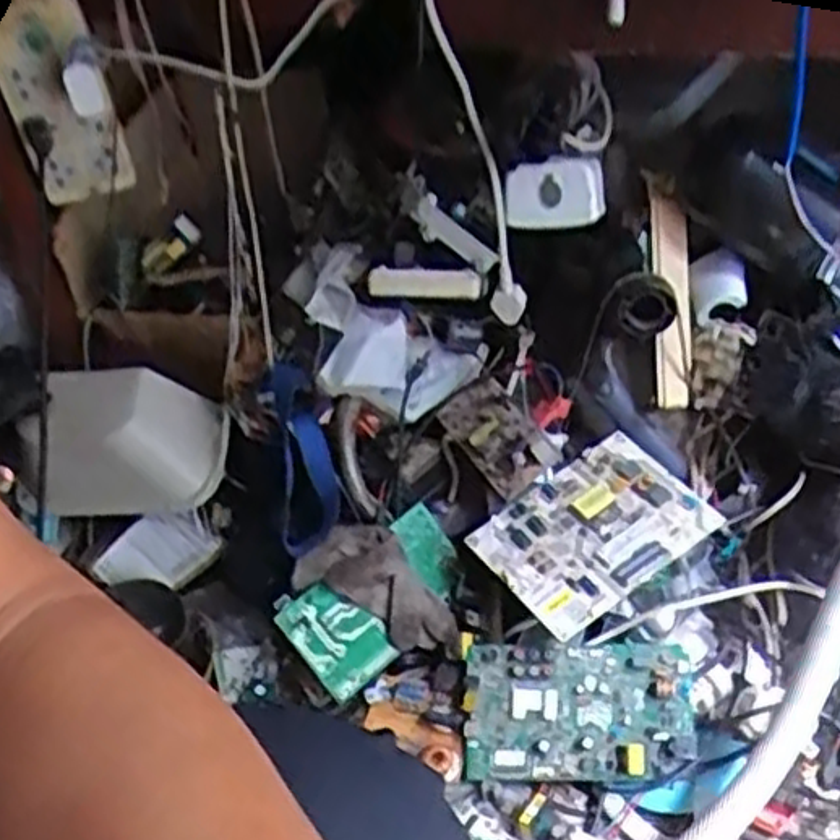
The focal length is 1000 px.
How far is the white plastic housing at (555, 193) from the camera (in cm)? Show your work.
Opposite edges: (504, 194), (605, 194)
Actual size ≈ 9.0 cm
Size in the image = 605 - 504 = 101 px
Distance from the camera = focal length * actual size / size in the image = 1000 * 9.0 / 101 = 89.1 cm
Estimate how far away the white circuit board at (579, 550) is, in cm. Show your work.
Opposite edges: (511, 593), (669, 472)
Actual size ≈ 18.7 cm
Size in the image = sqrt((669 - 511)^2 + (593 - 472)^2) = 199 px
Distance from the camera = focal length * actual size / size in the image = 1000 * 18.7 / 199 = 94.0 cm
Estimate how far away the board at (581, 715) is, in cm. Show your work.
Opposite edges: (466, 712), (695, 717)
Actual size ≈ 21.3 cm
Size in the image = sqrt((695 - 466)^2 + (717 - 712)^2) = 229 px
Distance from the camera = focal length * actual size / size in the image = 1000 * 21.3 / 229 = 93.0 cm
